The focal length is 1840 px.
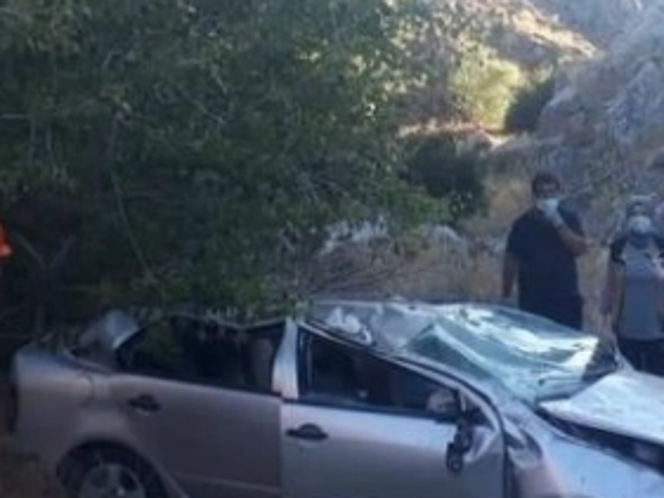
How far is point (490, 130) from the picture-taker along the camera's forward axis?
33.5m

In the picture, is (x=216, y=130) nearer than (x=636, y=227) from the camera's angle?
Yes

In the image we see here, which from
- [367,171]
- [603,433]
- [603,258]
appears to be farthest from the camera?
[603,258]

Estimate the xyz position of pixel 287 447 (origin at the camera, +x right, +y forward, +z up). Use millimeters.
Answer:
(-200, 8315, -889)

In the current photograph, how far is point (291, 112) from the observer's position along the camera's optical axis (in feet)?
28.9

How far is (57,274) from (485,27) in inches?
106

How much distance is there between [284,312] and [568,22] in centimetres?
4241

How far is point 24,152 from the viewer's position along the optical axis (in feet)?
27.8

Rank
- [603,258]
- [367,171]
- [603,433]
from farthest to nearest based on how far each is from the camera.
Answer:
[603,258] → [367,171] → [603,433]

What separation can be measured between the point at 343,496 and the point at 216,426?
2.43 feet

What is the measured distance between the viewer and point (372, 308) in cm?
886

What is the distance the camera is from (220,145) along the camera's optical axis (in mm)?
8570

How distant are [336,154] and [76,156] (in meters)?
1.33

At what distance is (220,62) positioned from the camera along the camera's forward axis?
8.53 meters

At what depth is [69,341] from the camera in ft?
30.0

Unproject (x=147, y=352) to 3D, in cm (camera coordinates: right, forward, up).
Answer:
(-88, 888, -50)

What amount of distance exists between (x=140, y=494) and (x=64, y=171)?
1561 mm

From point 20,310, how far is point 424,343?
2306 millimetres

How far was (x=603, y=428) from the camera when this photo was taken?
25.5 ft

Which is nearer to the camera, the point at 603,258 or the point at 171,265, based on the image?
the point at 171,265

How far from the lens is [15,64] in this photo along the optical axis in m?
8.44

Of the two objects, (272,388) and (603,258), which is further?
(603,258)

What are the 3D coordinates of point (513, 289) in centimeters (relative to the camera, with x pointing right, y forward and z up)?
(117, 1187, -26)
